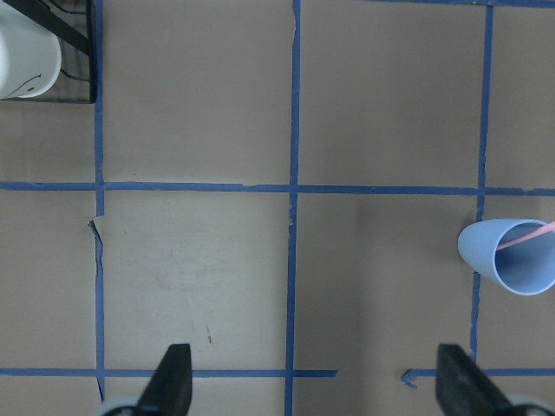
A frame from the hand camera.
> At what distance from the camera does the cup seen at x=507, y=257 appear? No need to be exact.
50 cm, roughly.
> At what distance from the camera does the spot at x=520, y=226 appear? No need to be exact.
46 cm, roughly.
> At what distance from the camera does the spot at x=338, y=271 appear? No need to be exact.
52 cm, roughly.
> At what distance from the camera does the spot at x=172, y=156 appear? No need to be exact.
50 cm, roughly.
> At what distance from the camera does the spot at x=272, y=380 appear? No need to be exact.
52 cm, roughly.
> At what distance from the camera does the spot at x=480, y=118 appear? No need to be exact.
51 cm, roughly.
